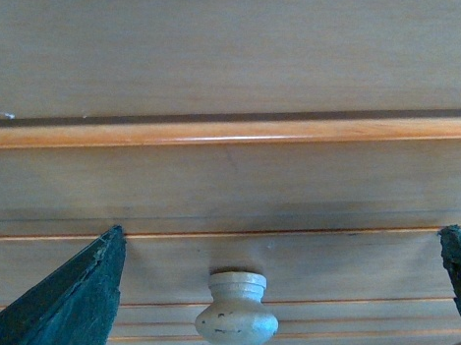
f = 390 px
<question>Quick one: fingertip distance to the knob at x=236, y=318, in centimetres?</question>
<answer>3 cm</answer>
